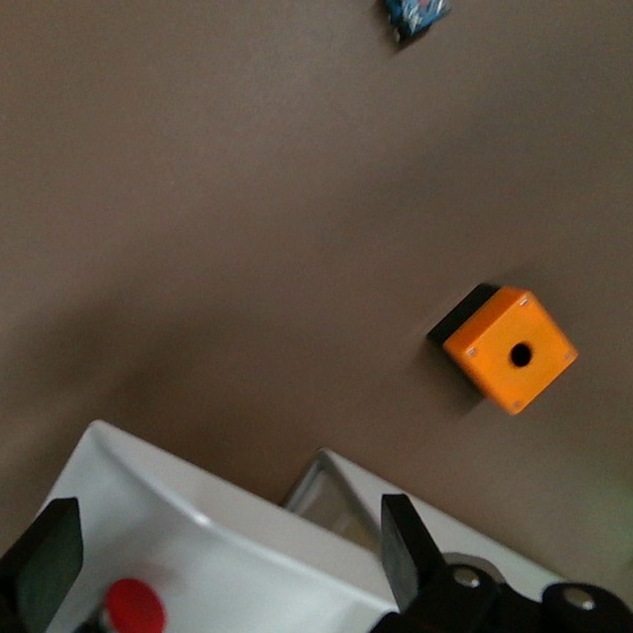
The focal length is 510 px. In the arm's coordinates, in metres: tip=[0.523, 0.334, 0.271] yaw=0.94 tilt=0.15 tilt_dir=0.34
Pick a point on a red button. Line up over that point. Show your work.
Red button: pixel (135, 607)
Spot straight below the gripper: (210, 325)
Offset right in the image ≈ -0.049 m
Offset up in the image ≈ -0.120 m
Image right, in the arm's axes = (cos(yaw), sin(yaw)) = (cos(0.94), sin(0.94)) = (0.590, 0.808)
Image up, in the arm's axes = (-sin(yaw), cos(yaw)) = (-0.808, 0.590)
Move = offset right · image right + offset up · image up = -0.049 · (0.590, 0.808) + (-0.120) · (-0.808, 0.590) = (0.068, -0.110) m
New position = tip + move = (0.523, 0.334) + (0.068, -0.110) = (0.591, 0.224) m
Length of the move = √(0.068² + (-0.110)²) = 0.129 m
Lined up already (within 0.02 m)? 0.129 ≥ 0.02, so no
